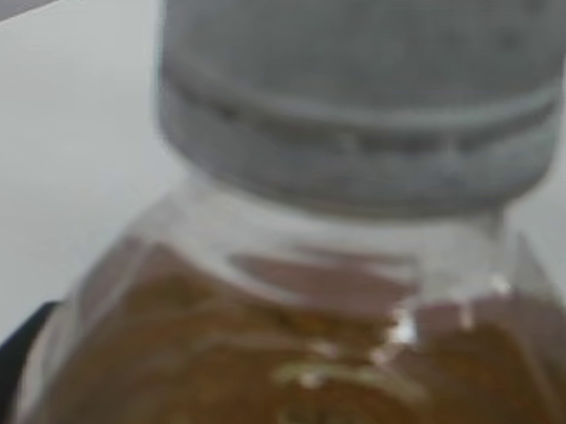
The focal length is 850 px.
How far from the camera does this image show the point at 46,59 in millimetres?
548

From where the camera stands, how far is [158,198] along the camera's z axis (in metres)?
0.421

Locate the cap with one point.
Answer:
(372, 21)

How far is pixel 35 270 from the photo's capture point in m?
0.365

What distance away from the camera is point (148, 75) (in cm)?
54.5

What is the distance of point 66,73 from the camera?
0.533m

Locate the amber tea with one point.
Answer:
(334, 404)

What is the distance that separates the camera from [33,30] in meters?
0.589

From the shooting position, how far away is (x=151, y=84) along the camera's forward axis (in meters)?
0.535

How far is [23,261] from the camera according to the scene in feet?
1.215

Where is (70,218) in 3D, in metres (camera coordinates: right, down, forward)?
(-0.099, 0.003, 0.401)
